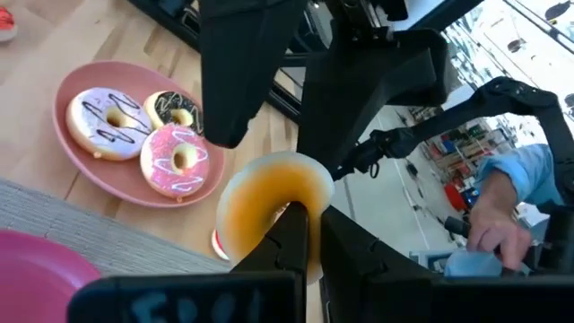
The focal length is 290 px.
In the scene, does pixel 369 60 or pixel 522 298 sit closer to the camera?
pixel 522 298

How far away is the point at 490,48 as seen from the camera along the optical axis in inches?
134.02

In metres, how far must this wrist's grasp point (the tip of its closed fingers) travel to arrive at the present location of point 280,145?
0.497

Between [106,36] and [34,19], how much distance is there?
7.8cm

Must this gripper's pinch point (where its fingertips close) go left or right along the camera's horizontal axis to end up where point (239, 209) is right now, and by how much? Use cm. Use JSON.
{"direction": "left", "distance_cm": 2.8}

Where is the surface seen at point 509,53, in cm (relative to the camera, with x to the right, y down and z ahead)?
(251.8, -128.5, 328.4)

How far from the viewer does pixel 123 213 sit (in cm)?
30.1

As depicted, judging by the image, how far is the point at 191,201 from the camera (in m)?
0.334

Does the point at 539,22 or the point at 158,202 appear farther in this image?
the point at 539,22

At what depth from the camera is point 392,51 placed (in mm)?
130

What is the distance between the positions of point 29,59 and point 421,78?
383 millimetres

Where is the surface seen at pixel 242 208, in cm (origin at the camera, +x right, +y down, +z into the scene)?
(-1.7, 1.5, 10.3)

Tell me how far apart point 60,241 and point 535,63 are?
13.891 ft

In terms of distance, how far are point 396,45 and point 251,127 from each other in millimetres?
435

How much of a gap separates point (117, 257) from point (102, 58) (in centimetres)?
25.9

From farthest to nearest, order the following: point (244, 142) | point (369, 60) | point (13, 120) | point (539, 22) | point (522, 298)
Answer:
point (539, 22) > point (244, 142) > point (13, 120) > point (369, 60) > point (522, 298)

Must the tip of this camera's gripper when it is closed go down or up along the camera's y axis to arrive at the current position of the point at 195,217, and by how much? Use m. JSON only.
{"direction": "down", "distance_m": 0.046}

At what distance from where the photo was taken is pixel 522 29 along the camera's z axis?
320.1cm

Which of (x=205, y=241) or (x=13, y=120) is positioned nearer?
(x=13, y=120)

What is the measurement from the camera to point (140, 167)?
0.331 metres

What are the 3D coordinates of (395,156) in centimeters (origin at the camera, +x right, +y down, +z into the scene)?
(29.0, -2.5, 79.0)

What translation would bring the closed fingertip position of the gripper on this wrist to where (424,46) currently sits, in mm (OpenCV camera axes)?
(56, -77, 31)

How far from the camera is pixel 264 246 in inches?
2.76

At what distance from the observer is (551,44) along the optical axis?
9.919ft

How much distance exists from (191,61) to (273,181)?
48.5 centimetres

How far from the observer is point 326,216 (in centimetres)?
9.3

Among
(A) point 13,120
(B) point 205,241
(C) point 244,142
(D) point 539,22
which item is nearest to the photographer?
(A) point 13,120
